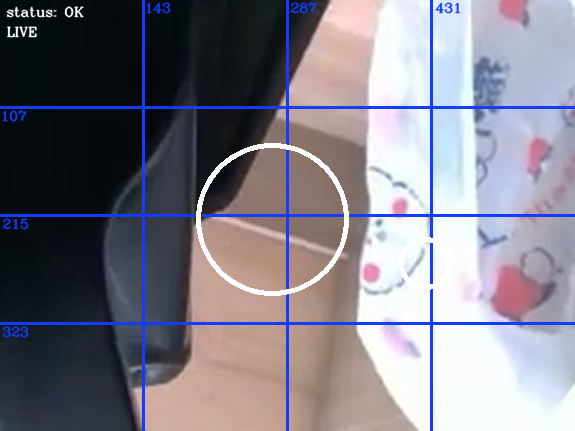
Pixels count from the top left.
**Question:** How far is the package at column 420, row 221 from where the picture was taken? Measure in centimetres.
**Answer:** About 47.8 centimetres.

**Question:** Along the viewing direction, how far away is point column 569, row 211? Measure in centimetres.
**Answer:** About 52.2 centimetres.

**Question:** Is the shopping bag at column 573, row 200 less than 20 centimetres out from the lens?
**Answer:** No.

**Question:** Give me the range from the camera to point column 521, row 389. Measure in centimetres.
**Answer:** About 46.0 centimetres.

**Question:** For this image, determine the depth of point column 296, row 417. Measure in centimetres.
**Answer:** About 82.5 centimetres.

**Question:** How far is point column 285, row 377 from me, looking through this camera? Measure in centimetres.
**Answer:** About 83.3 centimetres.

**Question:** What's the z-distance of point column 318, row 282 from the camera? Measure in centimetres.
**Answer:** About 87.1 centimetres.

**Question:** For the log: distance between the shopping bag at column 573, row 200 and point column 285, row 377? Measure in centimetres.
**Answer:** About 40.2 centimetres.

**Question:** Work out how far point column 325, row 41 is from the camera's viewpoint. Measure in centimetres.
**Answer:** About 76.8 centimetres.

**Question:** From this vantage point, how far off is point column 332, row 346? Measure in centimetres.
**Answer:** About 83.2 centimetres.

